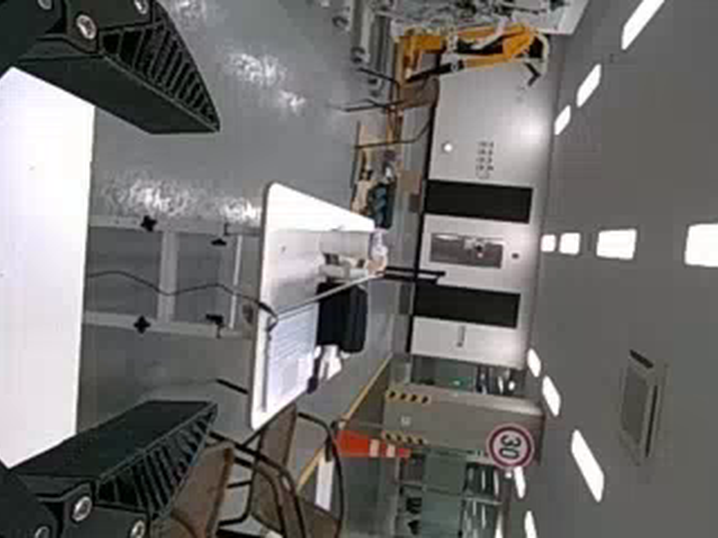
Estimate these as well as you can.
I'd like to know which is nearer the camera: the point at (111, 357) or the point at (537, 162). point at (111, 357)
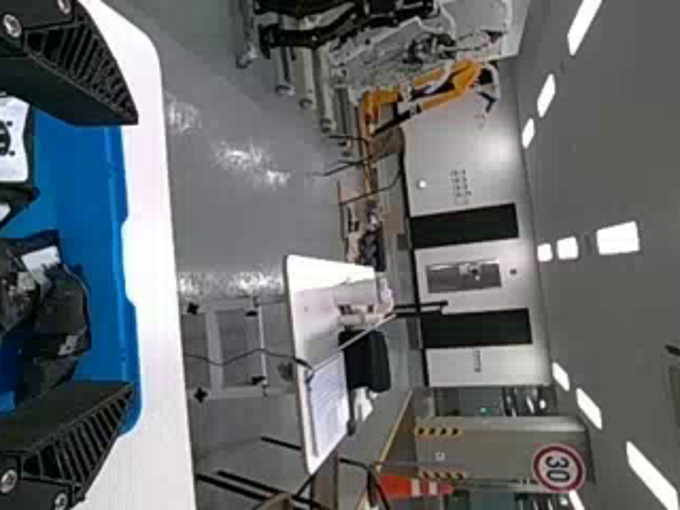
I'd like to know which is nearer the camera: the point at (517, 64) or the point at (245, 345). point at (245, 345)
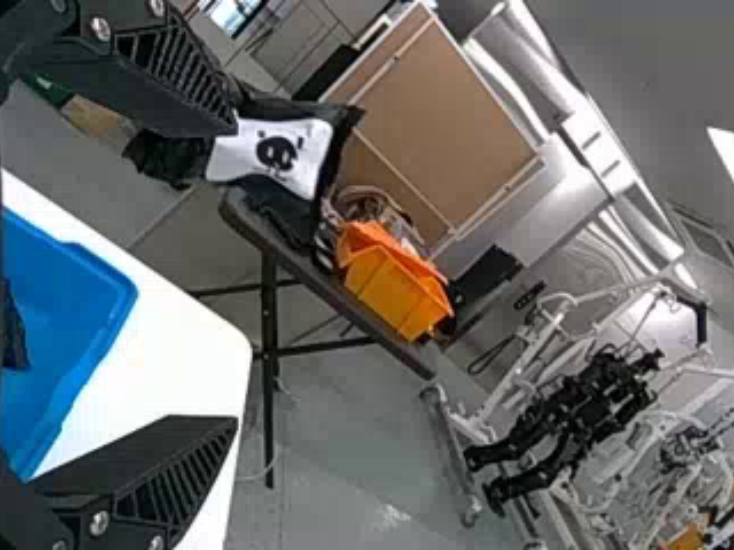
I'd like to know which is nearer the camera: the point at (480, 450) or the point at (703, 386). point at (480, 450)
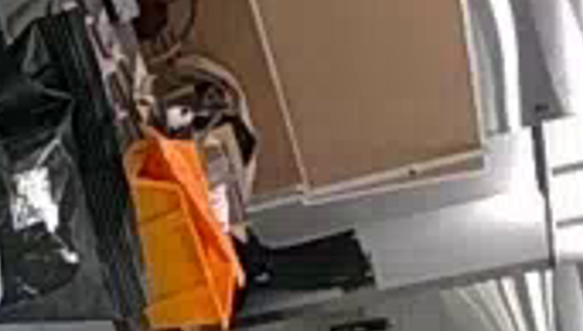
I'd like to know which is nearer the camera: the point at (274, 298) or the point at (427, 32). point at (427, 32)
